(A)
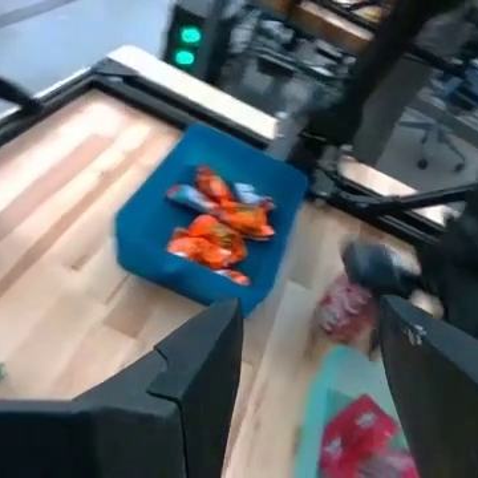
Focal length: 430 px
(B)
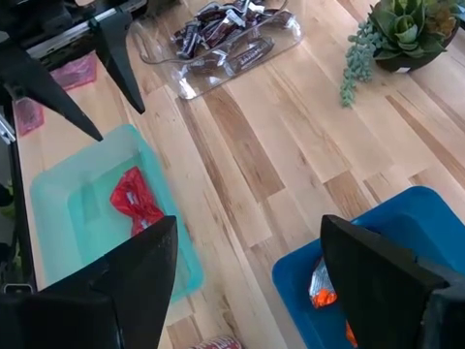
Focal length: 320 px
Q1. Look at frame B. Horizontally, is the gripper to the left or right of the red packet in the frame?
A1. right

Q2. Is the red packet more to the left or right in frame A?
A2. right

